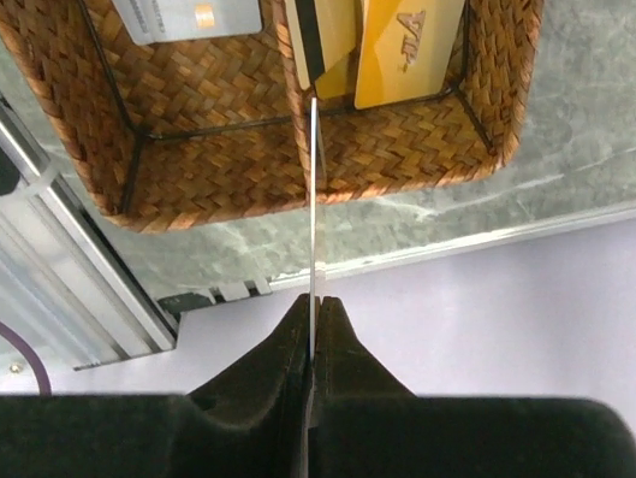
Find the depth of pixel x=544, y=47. Roughly 28.1cm.
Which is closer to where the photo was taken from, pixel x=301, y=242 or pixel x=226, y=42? Pixel x=226, y=42 is closer.
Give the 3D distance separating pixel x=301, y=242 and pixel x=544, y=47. About 19.7cm, straight-line.
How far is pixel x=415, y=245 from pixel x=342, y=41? I get 18.1cm.
